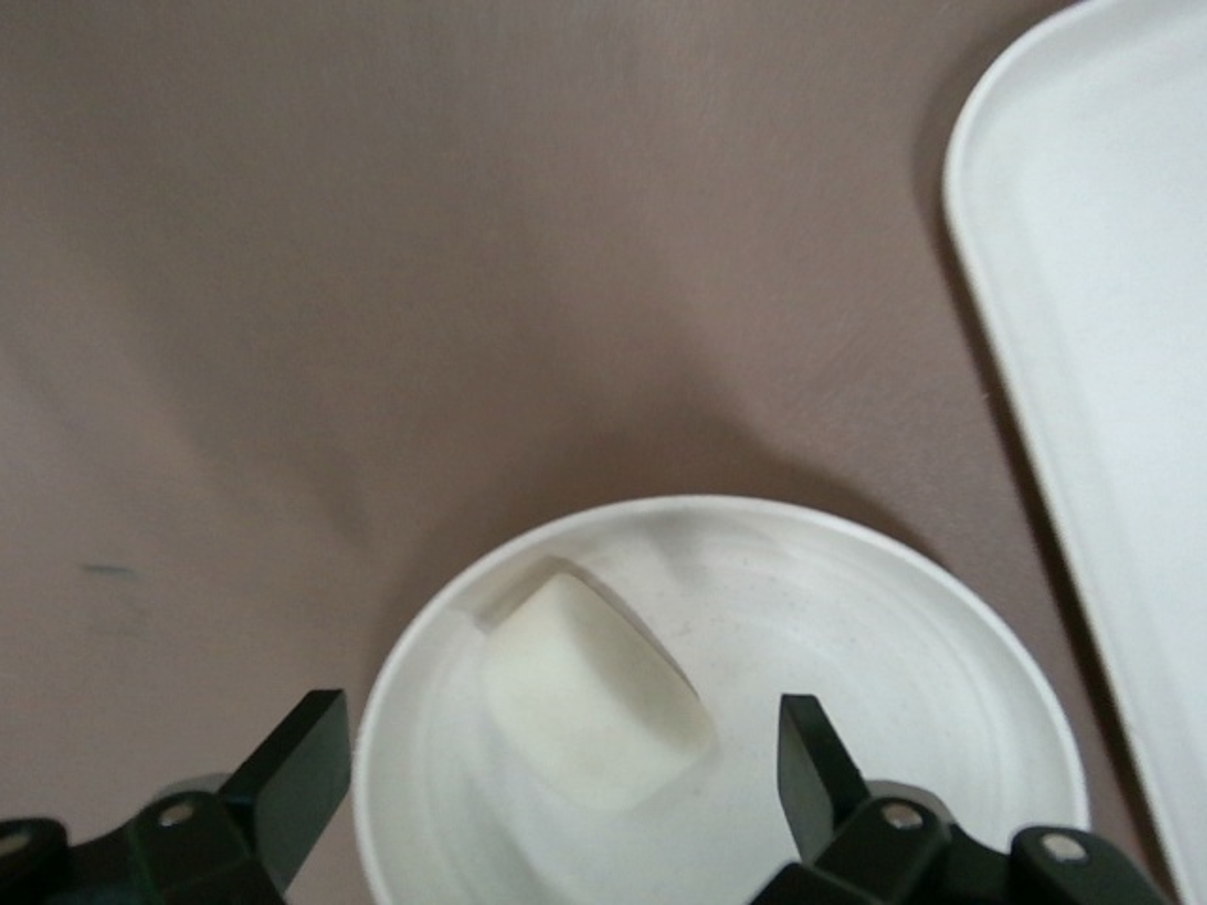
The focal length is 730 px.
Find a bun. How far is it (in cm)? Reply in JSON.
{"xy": [595, 687], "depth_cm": 21.2}
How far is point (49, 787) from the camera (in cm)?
25.4
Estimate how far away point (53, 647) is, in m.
0.241
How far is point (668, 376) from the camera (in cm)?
19.8
